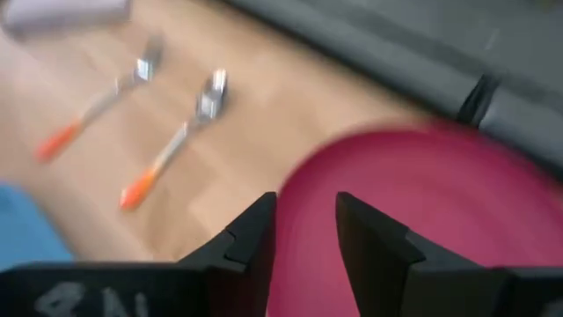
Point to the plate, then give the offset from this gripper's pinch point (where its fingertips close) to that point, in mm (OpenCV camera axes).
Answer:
[422, 202], offset (119, 22, 150)

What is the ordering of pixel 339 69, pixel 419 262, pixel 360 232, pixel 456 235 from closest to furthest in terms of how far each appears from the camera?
pixel 419 262
pixel 360 232
pixel 456 235
pixel 339 69

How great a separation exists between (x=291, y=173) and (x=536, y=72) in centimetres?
34.7

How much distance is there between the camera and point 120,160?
0.306 m

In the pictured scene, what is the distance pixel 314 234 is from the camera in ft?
0.829

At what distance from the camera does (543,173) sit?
284 mm

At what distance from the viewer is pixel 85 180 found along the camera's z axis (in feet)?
0.966

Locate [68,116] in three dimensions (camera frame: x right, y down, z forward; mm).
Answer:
(-256, -51, 339)

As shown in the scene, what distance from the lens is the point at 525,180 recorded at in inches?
9.40

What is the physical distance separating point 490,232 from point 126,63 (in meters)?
0.455

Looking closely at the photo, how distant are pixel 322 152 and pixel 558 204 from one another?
7.67 inches

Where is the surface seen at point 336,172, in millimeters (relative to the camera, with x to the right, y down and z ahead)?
(53, 13, 272)

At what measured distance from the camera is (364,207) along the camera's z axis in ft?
0.297

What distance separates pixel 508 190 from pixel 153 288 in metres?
0.290

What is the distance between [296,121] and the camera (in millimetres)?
326

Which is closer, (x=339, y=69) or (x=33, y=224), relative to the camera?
(x=33, y=224)

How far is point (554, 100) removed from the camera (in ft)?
1.068
